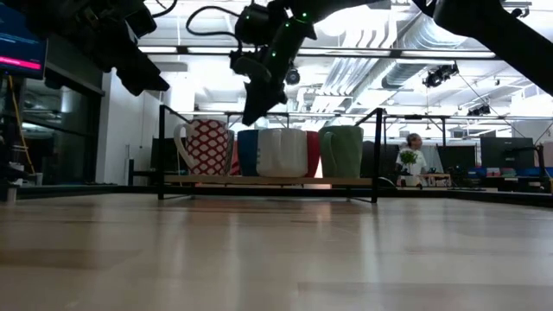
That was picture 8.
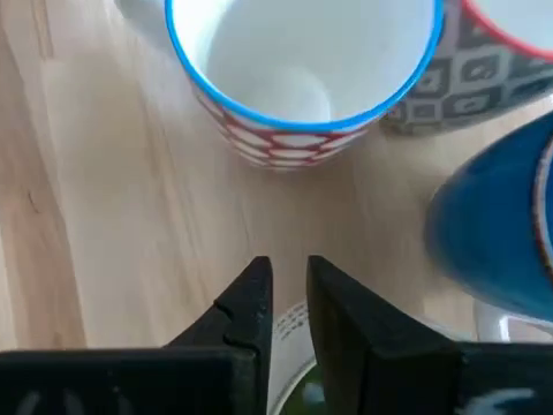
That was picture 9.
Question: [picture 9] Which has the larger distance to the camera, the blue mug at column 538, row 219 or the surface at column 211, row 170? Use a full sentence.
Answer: For the blue mug at column 538, row 219 versus the surface at column 211, row 170, the deeper object is the surface at column 211, row 170.

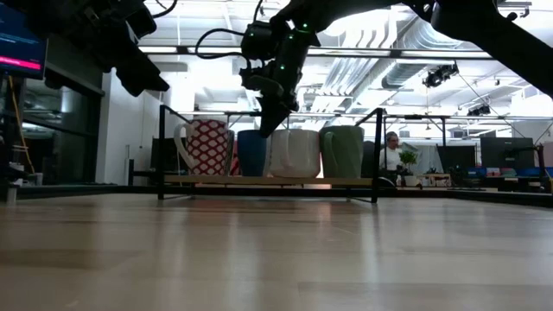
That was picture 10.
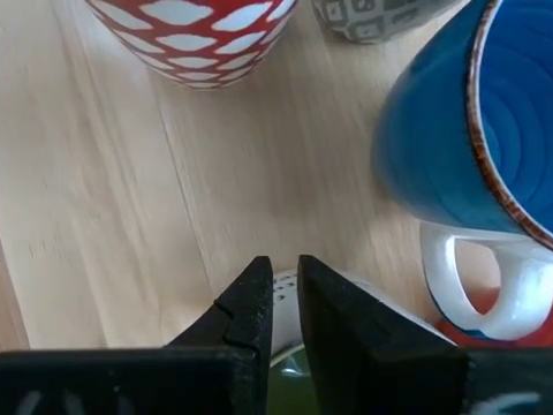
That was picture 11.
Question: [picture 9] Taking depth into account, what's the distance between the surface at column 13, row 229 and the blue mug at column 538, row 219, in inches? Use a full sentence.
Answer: The distance from the surface at column 13, row 229 to the blue mug at column 538, row 219 is 11.2 in.

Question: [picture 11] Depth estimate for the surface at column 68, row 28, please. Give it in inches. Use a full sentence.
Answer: In camera coordinates, the surface at column 68, row 28 has a depth of 8.5 in.

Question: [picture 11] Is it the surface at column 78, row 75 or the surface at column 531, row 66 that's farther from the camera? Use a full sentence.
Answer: Of the surface at column 78, row 75 and the surface at column 531, row 66, the more remote from the camera is the surface at column 78, row 75.

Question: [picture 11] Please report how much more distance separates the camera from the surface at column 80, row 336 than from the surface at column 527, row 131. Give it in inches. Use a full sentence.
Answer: The depth of the surface at column 80, row 336 exceeds that of the surface at column 527, row 131 by 2.1 in.

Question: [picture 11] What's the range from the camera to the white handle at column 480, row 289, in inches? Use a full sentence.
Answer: Relative to the camera, the white handle at column 480, row 289 sits at a depth of 8.0 in.

